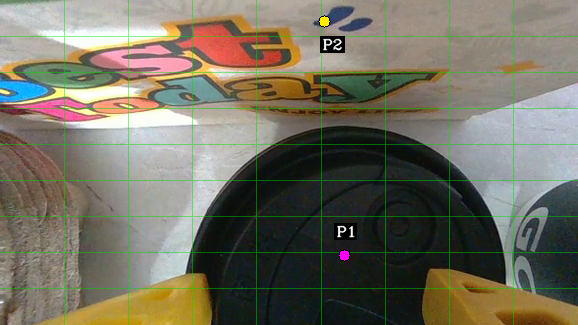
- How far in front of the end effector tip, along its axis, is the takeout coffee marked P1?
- 0.2 inches forward.
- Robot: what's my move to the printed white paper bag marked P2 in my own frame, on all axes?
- Travel 0.0 inches to the right, 2.5 inches up and 0.1 inches back.
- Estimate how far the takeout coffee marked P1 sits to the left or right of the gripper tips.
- 0.3 inches to the right.
